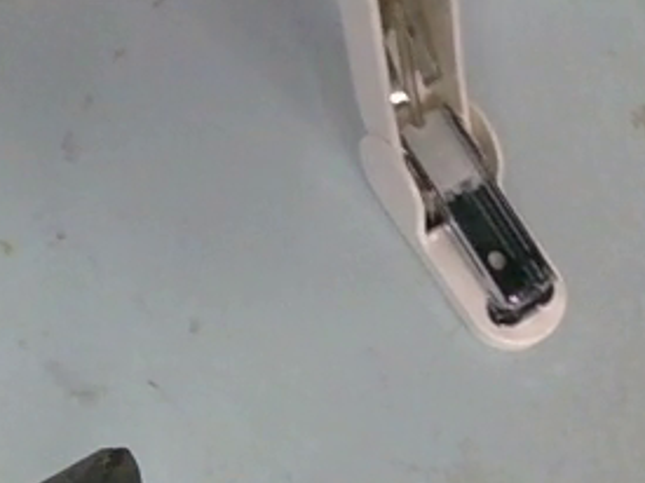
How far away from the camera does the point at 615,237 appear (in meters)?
0.269

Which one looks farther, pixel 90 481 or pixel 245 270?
pixel 245 270

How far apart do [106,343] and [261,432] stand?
0.043 m

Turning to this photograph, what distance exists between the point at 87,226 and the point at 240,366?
0.167 ft

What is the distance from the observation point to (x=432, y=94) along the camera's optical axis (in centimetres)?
24.6

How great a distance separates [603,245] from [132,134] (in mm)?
126

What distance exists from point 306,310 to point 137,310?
4.1 cm

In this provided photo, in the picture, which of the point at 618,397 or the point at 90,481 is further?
the point at 618,397

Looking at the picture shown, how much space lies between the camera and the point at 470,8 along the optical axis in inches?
11.27

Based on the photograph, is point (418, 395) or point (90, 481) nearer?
point (90, 481)

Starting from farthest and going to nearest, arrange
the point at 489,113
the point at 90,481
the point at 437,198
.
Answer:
1. the point at 489,113
2. the point at 437,198
3. the point at 90,481

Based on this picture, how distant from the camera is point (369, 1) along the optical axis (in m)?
0.215

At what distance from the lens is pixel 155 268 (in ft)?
0.842

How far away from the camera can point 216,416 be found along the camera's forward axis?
0.808ft

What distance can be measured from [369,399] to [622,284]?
0.250 feet

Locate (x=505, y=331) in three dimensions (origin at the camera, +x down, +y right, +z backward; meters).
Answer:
(0.023, 0.046, -0.251)

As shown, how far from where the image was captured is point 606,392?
256mm

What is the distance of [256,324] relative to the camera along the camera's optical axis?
25.4 cm

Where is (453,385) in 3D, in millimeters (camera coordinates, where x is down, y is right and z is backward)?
(37, 34, -253)

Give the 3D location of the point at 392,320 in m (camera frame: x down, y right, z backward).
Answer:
(0.020, 0.018, -0.257)

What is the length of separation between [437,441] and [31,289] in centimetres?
10.5

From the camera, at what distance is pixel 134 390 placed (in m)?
0.247

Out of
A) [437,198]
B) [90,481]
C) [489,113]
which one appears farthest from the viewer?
[489,113]
